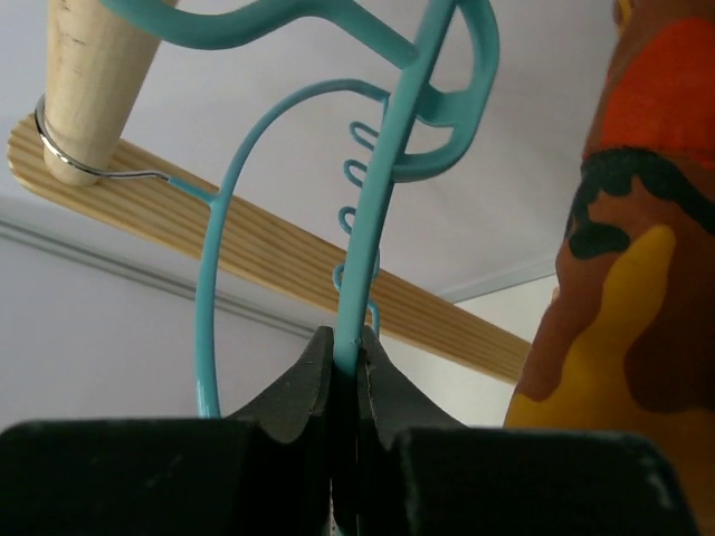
farther target (the point at (x=429, y=298), the point at (x=219, y=356)) - The point at (x=219, y=356)
spatial distance the point at (x=164, y=284) to the point at (x=423, y=268) - 0.50 metres
closer one (the point at (x=82, y=310), the point at (x=315, y=251)) - The point at (x=315, y=251)
depth at the point at (x=423, y=268) - 0.71 metres
straight-line distance the point at (x=82, y=310) to the point at (x=501, y=101) - 0.75 metres
